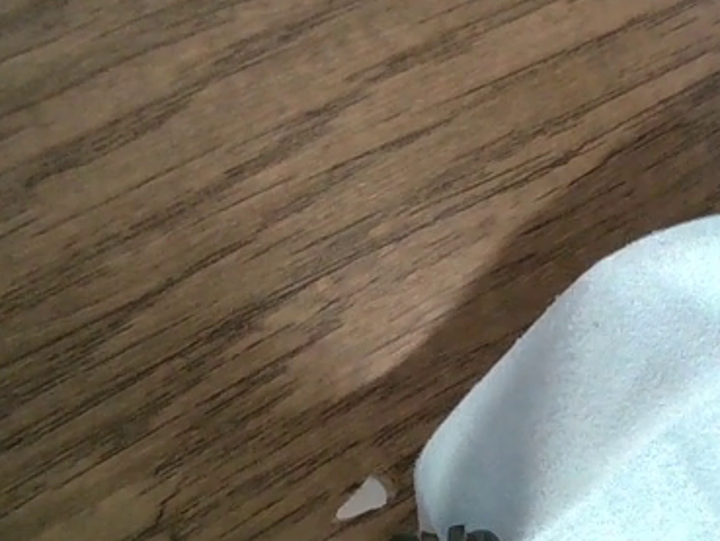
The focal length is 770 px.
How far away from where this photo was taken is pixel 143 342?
10.9 centimetres

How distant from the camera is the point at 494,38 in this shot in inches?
4.56

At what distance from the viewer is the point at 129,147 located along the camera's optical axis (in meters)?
0.107

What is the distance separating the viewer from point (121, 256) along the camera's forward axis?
0.353ft

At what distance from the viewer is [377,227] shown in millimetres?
114

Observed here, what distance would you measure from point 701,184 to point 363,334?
62 millimetres

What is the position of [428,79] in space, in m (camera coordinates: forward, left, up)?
(0.114, -0.010, 0.028)

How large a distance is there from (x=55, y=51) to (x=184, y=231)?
0.092 feet

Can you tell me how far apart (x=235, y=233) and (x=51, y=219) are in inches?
0.93

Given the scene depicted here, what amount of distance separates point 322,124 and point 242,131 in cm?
1.1

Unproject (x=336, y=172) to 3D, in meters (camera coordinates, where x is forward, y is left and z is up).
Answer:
(0.112, 0.003, 0.014)

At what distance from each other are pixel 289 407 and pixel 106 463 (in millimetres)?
26

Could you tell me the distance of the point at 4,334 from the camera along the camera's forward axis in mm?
105

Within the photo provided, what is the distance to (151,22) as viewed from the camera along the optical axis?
107mm

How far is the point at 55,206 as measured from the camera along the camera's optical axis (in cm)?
10.6

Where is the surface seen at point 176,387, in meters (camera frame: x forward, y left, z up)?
(0.110, 0.025, -0.016)

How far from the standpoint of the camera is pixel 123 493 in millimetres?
109

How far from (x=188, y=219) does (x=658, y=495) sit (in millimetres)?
82
